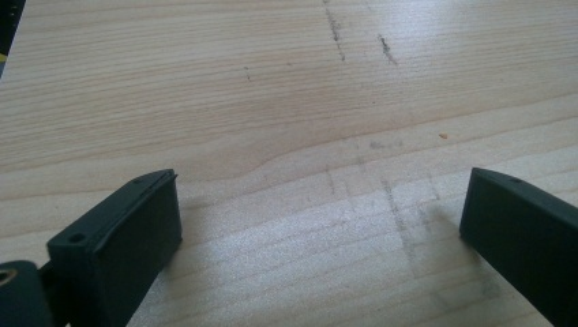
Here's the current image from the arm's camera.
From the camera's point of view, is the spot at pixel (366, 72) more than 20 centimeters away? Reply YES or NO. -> NO
